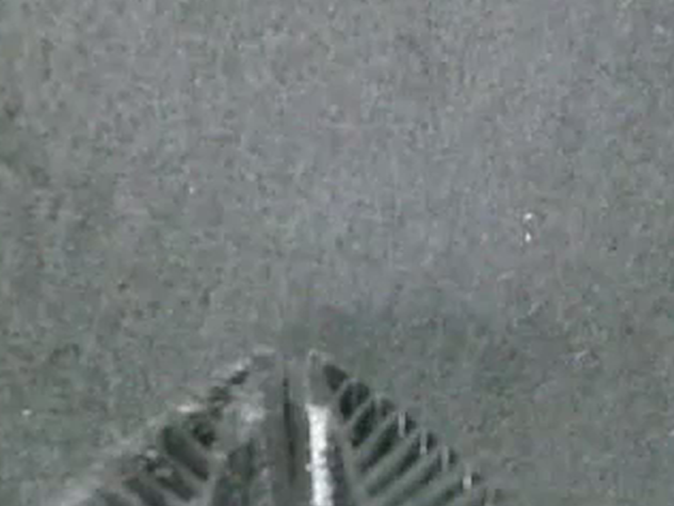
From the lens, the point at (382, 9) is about 13.7cm away.
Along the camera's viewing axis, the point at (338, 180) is 13.6cm out.
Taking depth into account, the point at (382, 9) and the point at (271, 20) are 1.6cm apart.
